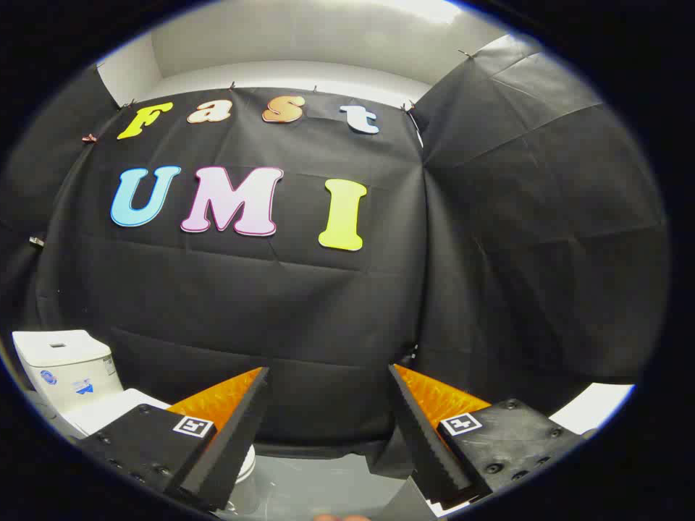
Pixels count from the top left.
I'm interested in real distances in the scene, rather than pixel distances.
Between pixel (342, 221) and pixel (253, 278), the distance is 0.387 m.
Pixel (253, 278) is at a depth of 0.737 m.
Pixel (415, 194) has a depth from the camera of 0.957 m.
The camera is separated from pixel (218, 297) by 0.693 m.
